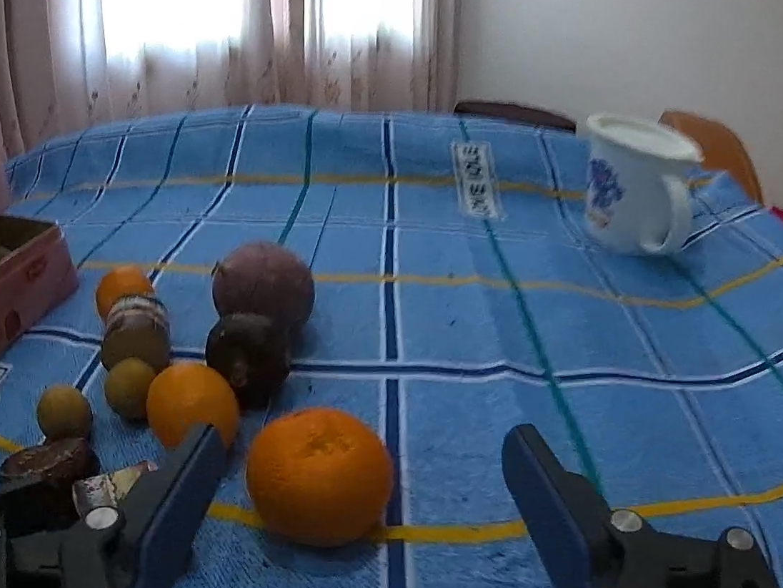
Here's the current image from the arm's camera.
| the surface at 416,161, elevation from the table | 2.6 centimeters. |
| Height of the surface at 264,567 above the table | 0.0 centimeters. |
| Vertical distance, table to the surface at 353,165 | 1.9 centimeters. |
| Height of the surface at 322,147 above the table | 3.2 centimeters. |
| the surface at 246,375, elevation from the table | 1.5 centimeters. |
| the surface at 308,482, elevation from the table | 2.7 centimeters. |
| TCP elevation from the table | 3.1 centimeters. |
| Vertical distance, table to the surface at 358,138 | 4.1 centimeters. |
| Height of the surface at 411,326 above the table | 0.0 centimeters. |
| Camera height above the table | 13.5 centimeters. |
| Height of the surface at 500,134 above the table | 5.2 centimeters. |
